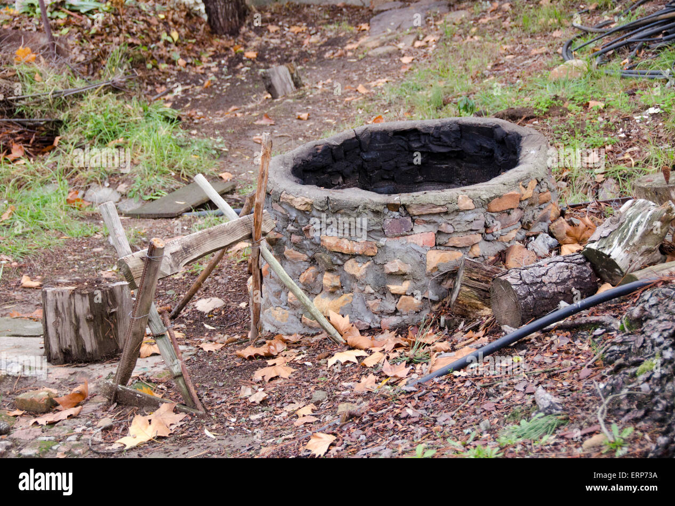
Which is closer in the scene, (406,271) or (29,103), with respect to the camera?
(406,271)

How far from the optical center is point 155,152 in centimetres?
656

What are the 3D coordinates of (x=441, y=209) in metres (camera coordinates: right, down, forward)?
(0.59, -0.25, 3.38)

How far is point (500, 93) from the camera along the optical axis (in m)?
6.10

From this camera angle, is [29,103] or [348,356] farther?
[29,103]

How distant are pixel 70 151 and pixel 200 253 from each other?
4483 mm

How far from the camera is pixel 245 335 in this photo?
13.4ft

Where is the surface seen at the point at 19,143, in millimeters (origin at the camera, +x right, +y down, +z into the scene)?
(-3619, -1248, 6769)

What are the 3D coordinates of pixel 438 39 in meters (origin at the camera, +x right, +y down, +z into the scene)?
(1.40, -2.95, 8.19)

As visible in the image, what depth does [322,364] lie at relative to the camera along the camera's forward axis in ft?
11.0

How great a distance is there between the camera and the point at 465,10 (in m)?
8.65

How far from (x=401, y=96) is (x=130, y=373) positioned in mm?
4962

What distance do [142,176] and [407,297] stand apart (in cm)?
403

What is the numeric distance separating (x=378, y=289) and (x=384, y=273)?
11 centimetres

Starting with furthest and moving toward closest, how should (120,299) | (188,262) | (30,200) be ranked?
(30,200) > (120,299) > (188,262)

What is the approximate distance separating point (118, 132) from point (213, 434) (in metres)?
4.99

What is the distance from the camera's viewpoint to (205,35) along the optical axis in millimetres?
9377

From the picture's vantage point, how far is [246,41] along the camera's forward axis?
9.70 meters

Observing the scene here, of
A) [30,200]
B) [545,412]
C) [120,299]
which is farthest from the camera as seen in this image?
[30,200]

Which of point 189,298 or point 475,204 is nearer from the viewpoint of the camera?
point 475,204

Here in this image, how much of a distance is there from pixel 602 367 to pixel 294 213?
1963 millimetres

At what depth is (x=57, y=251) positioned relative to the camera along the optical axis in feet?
18.2

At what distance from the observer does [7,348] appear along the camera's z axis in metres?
3.82
